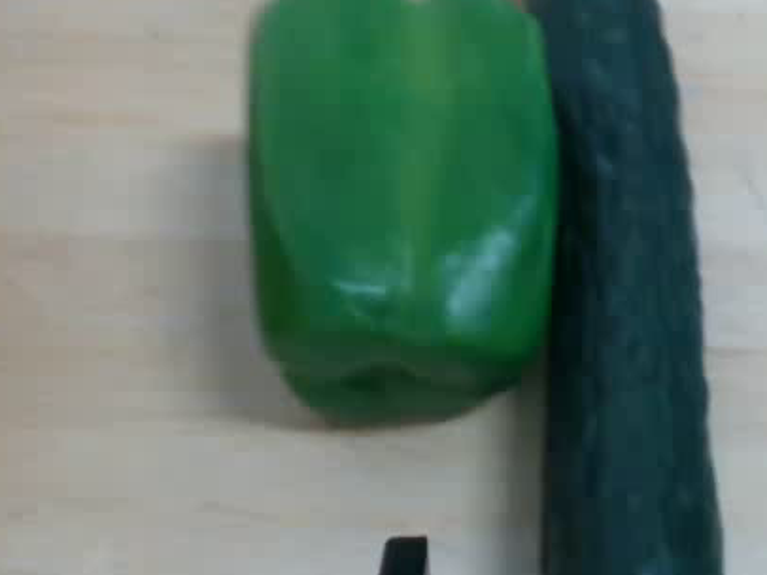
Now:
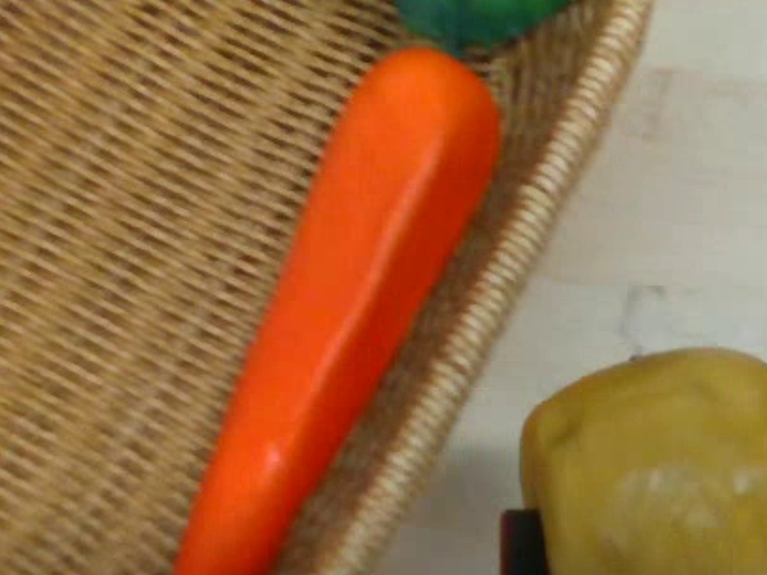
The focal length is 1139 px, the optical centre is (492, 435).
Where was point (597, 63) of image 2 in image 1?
out of view
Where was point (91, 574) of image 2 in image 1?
out of view
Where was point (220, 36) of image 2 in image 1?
out of view
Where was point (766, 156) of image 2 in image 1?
[101, 327]
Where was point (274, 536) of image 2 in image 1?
out of view
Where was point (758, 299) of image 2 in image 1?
[105, 512]
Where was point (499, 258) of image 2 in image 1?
out of view
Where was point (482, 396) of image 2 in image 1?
out of view
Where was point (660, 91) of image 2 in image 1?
out of view
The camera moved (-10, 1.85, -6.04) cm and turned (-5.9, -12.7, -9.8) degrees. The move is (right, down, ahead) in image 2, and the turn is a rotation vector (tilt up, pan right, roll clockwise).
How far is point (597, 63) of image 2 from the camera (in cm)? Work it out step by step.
In image 1: out of view, so can't triangulate
Estimated depth ≈ 26.0 cm
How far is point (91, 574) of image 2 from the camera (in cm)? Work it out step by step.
In image 1: out of view, so can't triangulate
Estimated depth ≈ 31.6 cm
